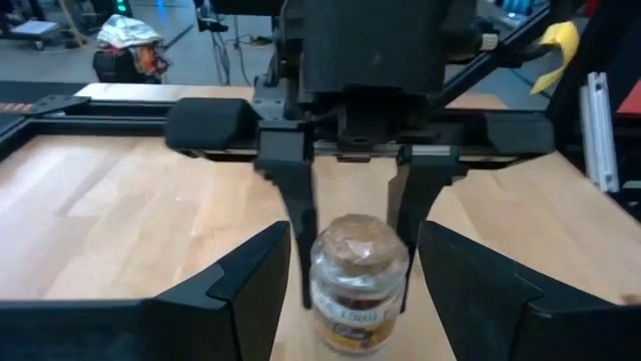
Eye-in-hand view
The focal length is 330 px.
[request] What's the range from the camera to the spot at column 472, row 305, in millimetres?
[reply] 75 millimetres
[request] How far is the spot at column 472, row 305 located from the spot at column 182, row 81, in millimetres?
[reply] 2910 millimetres
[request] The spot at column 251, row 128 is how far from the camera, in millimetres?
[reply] 161 millimetres
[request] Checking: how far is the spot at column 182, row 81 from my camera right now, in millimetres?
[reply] 2603 millimetres
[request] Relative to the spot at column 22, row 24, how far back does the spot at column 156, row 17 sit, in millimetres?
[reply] 845 millimetres
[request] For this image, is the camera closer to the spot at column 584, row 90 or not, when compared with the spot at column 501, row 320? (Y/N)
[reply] N
